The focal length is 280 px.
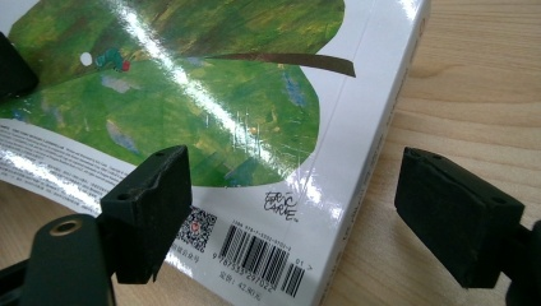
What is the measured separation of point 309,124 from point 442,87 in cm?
8.3

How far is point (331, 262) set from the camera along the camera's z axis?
9.1 cm

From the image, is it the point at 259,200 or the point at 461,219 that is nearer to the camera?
the point at 461,219

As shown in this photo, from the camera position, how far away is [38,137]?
0.393 feet

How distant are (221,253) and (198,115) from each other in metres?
0.050

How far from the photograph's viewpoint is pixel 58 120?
0.120 metres

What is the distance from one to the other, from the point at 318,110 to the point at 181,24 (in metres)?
0.062

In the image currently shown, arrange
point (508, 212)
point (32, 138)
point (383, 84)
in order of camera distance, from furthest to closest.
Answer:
point (32, 138), point (383, 84), point (508, 212)

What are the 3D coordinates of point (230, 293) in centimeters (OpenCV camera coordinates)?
(-1.4, 4.9, 9.6)

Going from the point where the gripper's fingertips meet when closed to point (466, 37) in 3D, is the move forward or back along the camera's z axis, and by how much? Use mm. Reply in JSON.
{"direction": "forward", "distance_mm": 35}

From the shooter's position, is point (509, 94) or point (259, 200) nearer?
point (259, 200)

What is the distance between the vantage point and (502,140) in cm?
11.3

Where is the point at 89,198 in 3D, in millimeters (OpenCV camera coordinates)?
(-66, 17, 101)

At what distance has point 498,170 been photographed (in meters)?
0.107

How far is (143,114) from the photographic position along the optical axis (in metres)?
0.103

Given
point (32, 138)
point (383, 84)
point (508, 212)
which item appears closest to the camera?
point (508, 212)

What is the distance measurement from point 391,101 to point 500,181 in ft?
0.192

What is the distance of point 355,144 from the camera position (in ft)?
0.300

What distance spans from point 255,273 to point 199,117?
0.057 m

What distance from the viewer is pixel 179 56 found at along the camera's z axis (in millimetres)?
104

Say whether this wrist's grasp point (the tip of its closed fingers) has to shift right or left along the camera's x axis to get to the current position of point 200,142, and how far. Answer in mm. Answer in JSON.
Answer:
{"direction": "left", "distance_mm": 33}

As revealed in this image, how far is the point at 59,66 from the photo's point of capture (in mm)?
123

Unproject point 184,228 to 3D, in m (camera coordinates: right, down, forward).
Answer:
(-0.029, 0.026, 0.094)

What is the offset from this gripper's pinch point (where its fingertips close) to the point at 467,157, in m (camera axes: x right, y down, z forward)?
(0.073, -0.005, 0.001)

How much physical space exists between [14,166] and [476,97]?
20.8 cm

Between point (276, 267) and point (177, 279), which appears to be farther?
point (177, 279)

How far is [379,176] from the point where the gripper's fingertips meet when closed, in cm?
4.0
